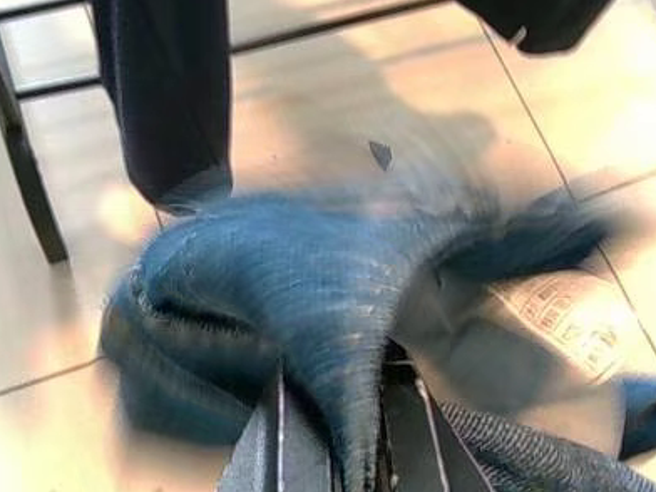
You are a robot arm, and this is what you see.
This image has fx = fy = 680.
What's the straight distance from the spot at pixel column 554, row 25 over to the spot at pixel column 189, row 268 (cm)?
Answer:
70.5 centimetres
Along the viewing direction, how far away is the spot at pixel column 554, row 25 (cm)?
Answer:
72.8 centimetres
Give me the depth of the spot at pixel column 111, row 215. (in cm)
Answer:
85.9 centimetres
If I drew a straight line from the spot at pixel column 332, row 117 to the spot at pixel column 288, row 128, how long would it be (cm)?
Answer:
6.3 centimetres
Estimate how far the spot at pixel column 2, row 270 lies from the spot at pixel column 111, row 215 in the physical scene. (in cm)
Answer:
14.6 centimetres
